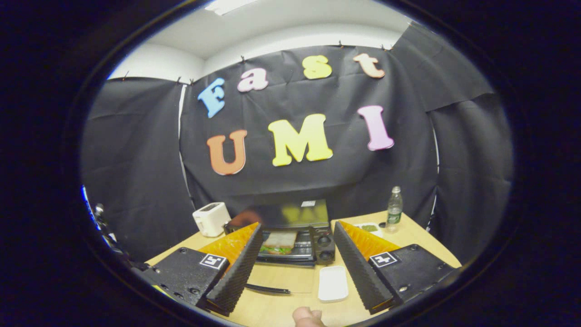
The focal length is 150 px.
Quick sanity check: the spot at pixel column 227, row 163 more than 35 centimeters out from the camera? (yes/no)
Yes.
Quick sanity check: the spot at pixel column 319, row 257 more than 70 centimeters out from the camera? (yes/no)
No.
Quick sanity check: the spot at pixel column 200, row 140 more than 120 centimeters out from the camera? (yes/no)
No.
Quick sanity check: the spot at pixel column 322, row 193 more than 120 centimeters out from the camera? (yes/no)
No.
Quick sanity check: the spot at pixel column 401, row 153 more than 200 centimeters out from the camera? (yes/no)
No.
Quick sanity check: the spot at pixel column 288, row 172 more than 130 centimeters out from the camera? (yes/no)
No.
